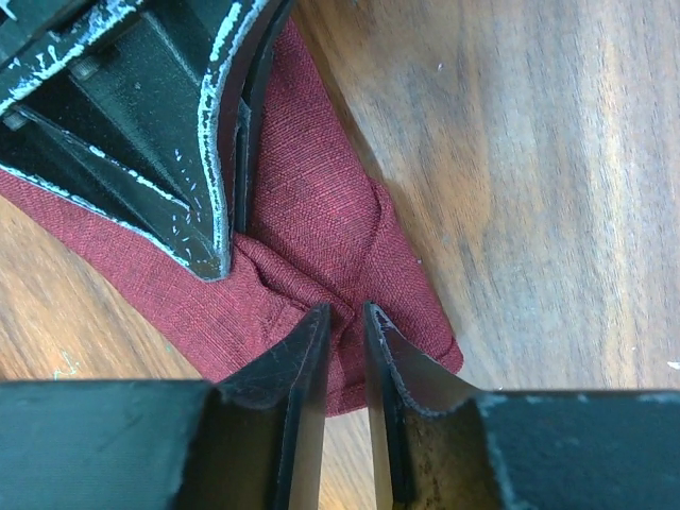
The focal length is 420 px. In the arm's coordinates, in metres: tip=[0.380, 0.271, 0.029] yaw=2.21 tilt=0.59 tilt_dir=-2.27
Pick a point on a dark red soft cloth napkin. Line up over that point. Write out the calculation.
Dark red soft cloth napkin: at (326, 243)
Spot straight below the gripper: (344, 310)
Error right in the image ≈ -0.006 m
Error up in the image ≈ 0.023 m
Image right, in the arm's axes = (cos(yaw), sin(yaw)) = (cos(2.21), sin(2.21)) = (-0.597, 0.803)
Image up, in the arm's axes = (-sin(yaw), cos(yaw)) = (-0.803, -0.597)
Move = error right · image right + error up · image up = -0.006 · (-0.597, 0.803) + 0.023 · (-0.803, -0.597) = (-0.015, -0.019) m
New position = tip + move = (0.380, 0.271) + (-0.015, -0.019) = (0.365, 0.252) m
Distance to move = √((-0.015)² + (-0.019)²) = 0.024 m
Already lined up (within 0.02 m)? 0.024 ≥ 0.02, so no
